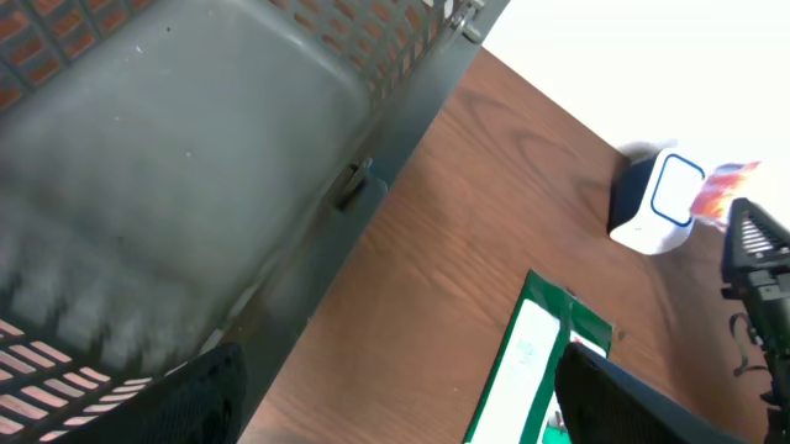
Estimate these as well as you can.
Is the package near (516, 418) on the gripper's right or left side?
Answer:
right
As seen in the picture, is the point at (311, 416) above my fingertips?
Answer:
no
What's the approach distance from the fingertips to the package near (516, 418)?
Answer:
0.218 m
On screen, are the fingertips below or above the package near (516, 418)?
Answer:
above
